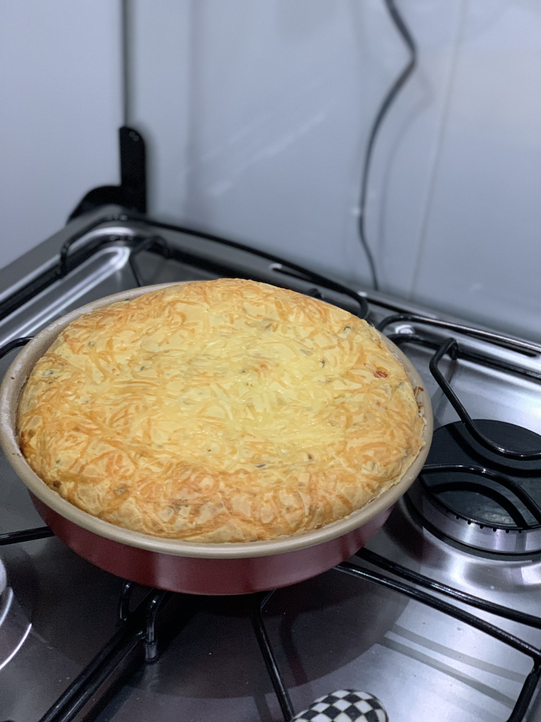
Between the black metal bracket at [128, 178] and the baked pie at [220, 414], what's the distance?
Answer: 39.1cm
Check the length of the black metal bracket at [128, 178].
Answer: 9.7cm
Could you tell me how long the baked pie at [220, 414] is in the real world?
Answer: 23.5cm
